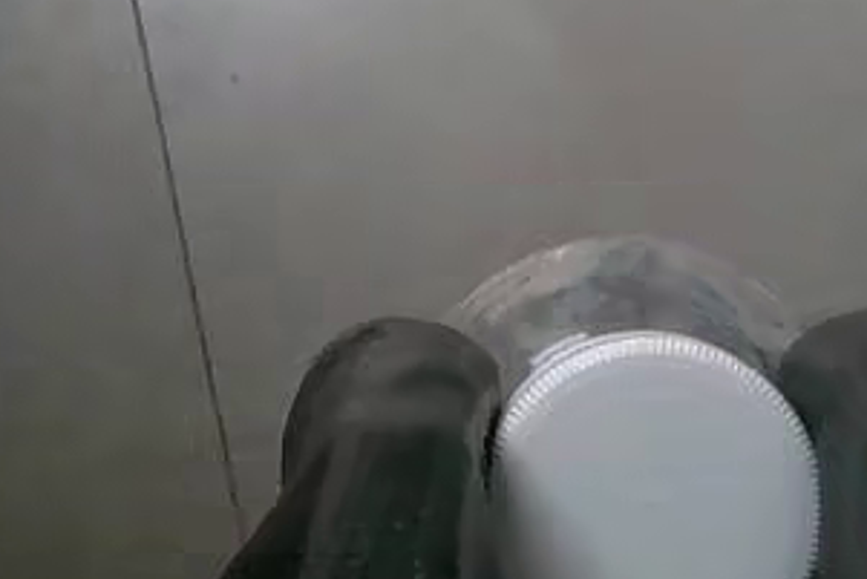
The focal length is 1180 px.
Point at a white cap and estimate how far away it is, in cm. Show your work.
Position in the image: (652, 459)
Edges: (506, 517), (817, 505)
Apparent span = √((817 − 506)² + (517 − 505)²) = 311 px
Actual span ≈ 2.4 cm
Depth = focal length × actual span ÷ apparent span = 1180 × 2.4 ÷ 311 = 9.1 cm
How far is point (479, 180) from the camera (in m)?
0.667
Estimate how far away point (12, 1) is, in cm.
66.9
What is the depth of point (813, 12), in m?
0.668
